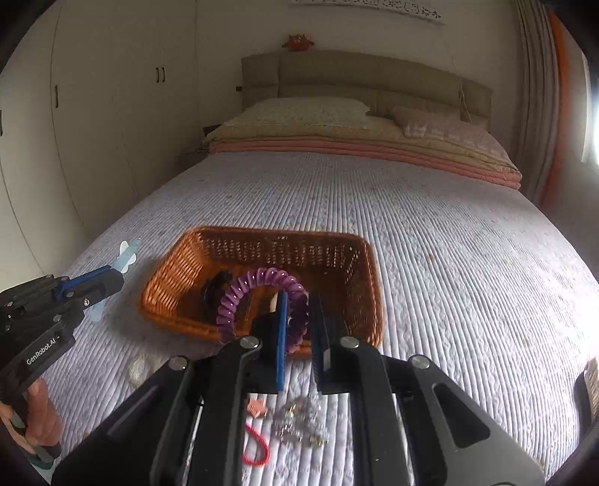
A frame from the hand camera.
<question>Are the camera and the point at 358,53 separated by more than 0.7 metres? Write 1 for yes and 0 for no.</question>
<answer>1</answer>
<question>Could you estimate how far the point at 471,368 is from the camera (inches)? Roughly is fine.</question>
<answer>8 inches.</answer>
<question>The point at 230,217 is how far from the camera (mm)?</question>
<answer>518 millimetres.</answer>
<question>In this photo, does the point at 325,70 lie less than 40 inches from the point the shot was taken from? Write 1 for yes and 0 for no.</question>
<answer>0</answer>
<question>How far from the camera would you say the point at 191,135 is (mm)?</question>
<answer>1668 millimetres.</answer>
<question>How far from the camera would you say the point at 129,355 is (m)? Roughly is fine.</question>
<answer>0.23 metres.</answer>
